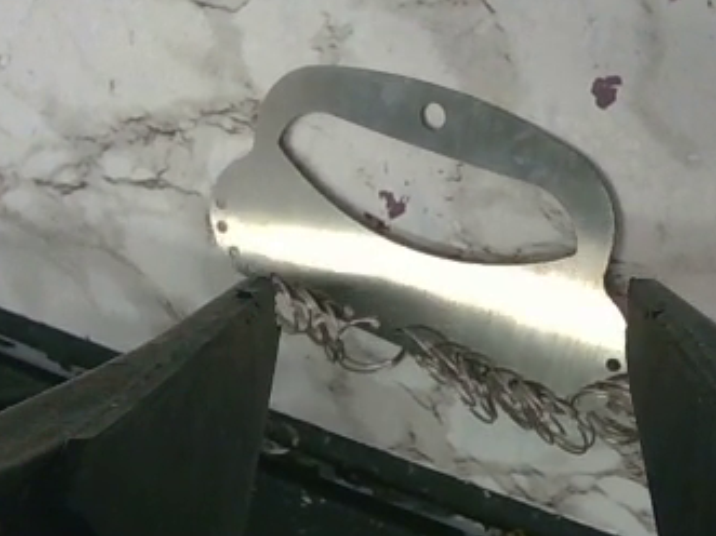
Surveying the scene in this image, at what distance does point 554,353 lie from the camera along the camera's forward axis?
0.25 meters

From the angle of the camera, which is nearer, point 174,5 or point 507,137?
point 507,137

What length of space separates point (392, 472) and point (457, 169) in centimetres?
12.0

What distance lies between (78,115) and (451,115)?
6.23 inches

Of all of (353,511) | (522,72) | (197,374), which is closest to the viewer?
(197,374)

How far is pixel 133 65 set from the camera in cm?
30.7

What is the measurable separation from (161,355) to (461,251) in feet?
0.52

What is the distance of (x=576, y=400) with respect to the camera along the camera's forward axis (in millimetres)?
255

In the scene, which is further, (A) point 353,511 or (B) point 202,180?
(A) point 353,511

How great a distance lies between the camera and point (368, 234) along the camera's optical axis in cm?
27.6

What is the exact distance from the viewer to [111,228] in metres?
0.34

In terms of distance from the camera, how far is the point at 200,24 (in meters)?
0.28

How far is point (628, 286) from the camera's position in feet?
0.76

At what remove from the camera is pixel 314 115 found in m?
0.27

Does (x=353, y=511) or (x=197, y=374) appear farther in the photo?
(x=353, y=511)

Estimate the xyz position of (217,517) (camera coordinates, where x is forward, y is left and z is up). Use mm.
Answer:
(122, 19, -34)

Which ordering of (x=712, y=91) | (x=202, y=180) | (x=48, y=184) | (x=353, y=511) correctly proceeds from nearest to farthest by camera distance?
(x=712, y=91) < (x=202, y=180) < (x=353, y=511) < (x=48, y=184)

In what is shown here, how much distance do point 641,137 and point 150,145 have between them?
0.18 m

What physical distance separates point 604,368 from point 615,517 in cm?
5.2

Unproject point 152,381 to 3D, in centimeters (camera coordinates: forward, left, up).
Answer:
(10.3, 2.3, -1.3)

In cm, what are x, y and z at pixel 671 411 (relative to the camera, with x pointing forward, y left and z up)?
(11.0, -4.2, -1.9)

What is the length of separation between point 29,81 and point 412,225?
171 millimetres

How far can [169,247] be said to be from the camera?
33.0 cm
